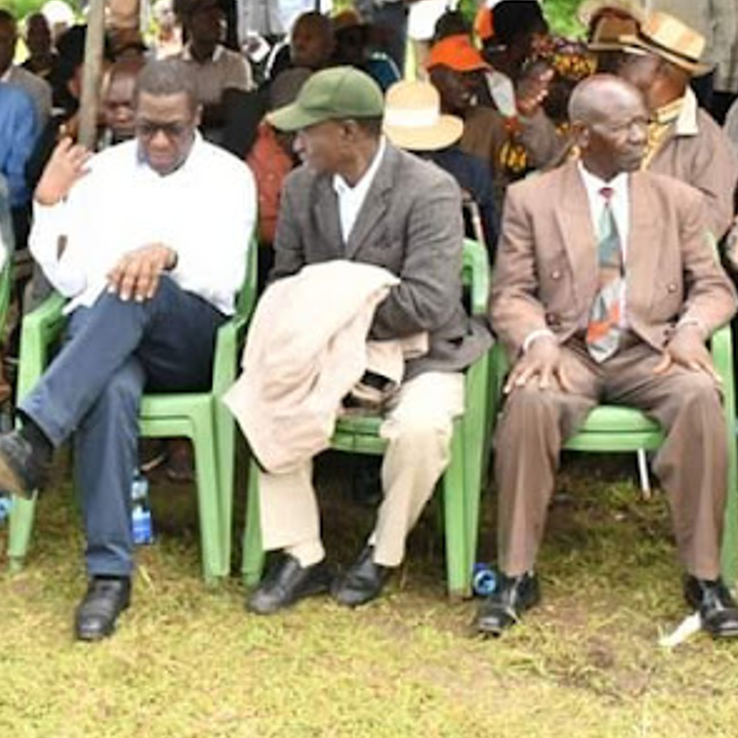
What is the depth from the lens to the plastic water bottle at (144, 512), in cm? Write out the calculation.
Opposite edges: (137, 471), (145, 546)
True size parallel to the image plane ≈ 21.5 cm
Size in pixels = √((145 − 137)² + (546 − 471)²) = 75 px
Focal length ≈ 1740 px
Distance from the camera = focal length × true size / size in pixels = 1740 × 21.5 / 75 = 498.8 cm
